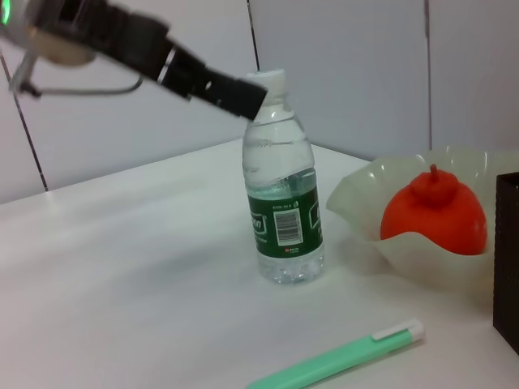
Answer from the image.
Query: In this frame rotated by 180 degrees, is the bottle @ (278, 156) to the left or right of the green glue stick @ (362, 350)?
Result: Right.
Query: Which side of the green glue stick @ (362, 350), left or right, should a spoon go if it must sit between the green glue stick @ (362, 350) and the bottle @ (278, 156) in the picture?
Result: Left.
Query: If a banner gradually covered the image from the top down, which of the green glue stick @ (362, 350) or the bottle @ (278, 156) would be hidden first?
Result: The bottle.
